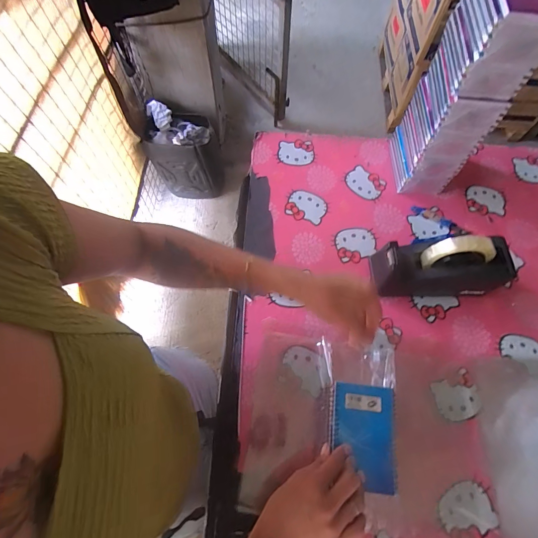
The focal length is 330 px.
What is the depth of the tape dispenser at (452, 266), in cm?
54.6
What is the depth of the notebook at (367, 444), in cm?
45.1
